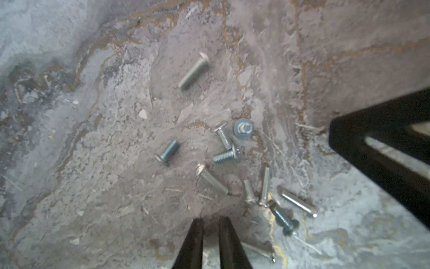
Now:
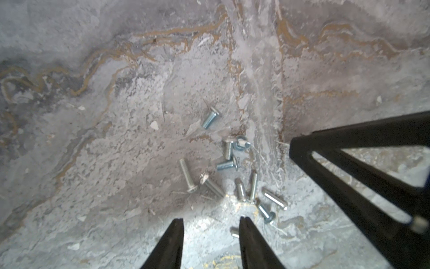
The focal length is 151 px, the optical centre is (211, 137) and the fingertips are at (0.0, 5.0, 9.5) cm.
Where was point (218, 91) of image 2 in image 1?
[212, 67]
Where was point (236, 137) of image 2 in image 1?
[238, 121]
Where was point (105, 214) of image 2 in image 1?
[100, 210]
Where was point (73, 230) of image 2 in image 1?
[73, 224]
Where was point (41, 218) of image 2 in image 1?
[47, 210]
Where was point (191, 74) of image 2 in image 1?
[179, 51]
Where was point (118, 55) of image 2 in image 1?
[105, 44]
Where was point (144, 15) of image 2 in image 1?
out of view
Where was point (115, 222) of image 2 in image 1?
[109, 219]
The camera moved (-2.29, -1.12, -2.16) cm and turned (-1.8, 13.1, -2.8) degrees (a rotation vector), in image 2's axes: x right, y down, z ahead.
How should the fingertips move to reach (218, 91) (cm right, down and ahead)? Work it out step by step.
Match in image 1: (212, 67)
Lens distortion: small
Without the rotation = (212, 67) rotated by (1.8, -13.1, 2.8) degrees = (180, 59)
Shift in x = 180 - 218 = -38 px
Pixels from centre = 180 - 211 = -31 px
Depth = (focal length × move right - pixels from centre × move ahead) / shift = (151 × (-2.29) - (-31) × (-2.16)) / (-38) = (-345.79 - 66.96) / (-38) = -412.75 / (-38) = 10.9 cm
Right of the camera ≈ 0.5 cm
Down from the camera ≈ -3.1 cm
From the fingertips = (right, down, depth) - fingertips = (0.5, -3.1, 10.9) - (0.0, 5.0, 9.5) = (0.5, -8.1, 1.4) cm
Between the fingers? no
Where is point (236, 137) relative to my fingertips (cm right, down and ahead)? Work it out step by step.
Match in image 1: (238, 121)
Lens distortion: small
Without the rotation = (238, 121) rotated by (1.8, -13.1, 2.8) degrees = (204, 117)
Shift in x = 204 - 236 = -32 px
Pixels from centre = 204 - 211 = -7 px
Depth = (focal length × move right - pixels from centre × move ahead) / shift = (151 × (-2.29) - (-7) × (-2.16)) / (-32) = (-345.79 - 15.12) / (-32) = -360.91 / (-32) = 11.3 cm
Right of the camera = (x - centre x) × depth / focal length = (236 - 211) × 11.3 / 151 = 1.9 cm
Down from the camera = (y - centre y) × depth / focal length = (137 - 137) × 11.3 / 151 = 0.0 cm
From the fingertips = (right, down, depth) - fingertips = (1.9, 0.0, 11.3) - (0.0, 5.0, 9.5) = (1.9, -5.0, 1.8) cm
Between the fingers? no
